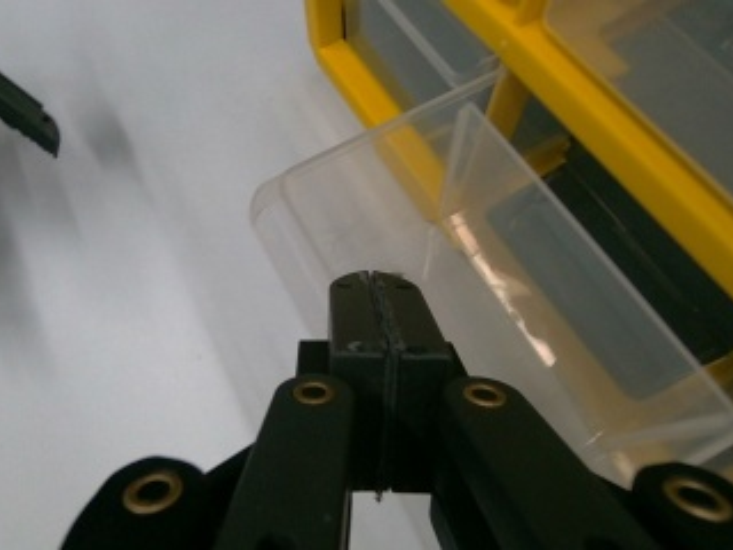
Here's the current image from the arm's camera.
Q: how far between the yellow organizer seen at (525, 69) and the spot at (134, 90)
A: around 9.7 inches
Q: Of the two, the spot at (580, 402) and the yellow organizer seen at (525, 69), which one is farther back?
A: the spot at (580, 402)
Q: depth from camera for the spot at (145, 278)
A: around 9.8 inches
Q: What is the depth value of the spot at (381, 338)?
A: around 3.3 inches
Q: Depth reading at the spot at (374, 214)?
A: around 10.4 inches
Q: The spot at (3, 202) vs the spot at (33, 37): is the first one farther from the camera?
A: no
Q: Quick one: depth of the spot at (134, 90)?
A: around 11.7 inches
